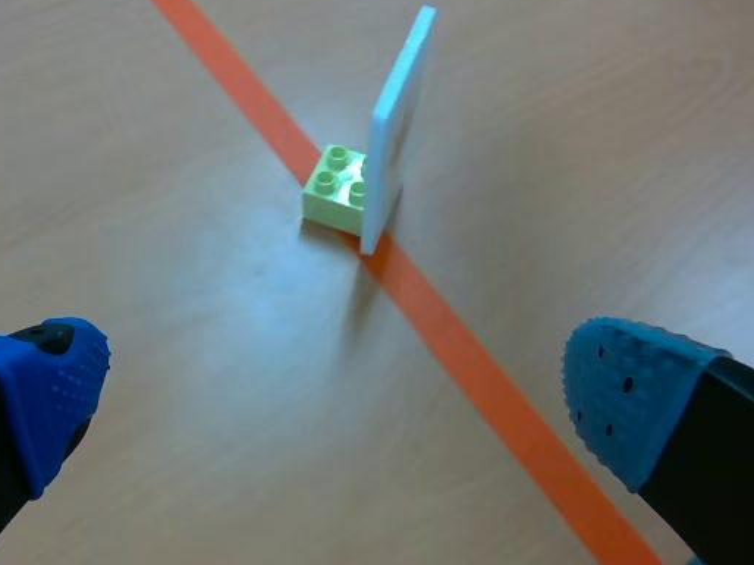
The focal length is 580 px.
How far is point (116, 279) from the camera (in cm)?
24.4
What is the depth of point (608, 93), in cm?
29.7
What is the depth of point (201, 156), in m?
0.271
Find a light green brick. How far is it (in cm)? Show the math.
Pixel: (333, 195)
Edge pixels: (331, 226), (337, 145)
Size in the image = √((337 - 331)² + (226 - 145)²) = 81 px
Physical size ≈ 3.6 cm
Depth = focal length × physical size / size in the image = 580 × 3.6 / 81 = 25.8 cm
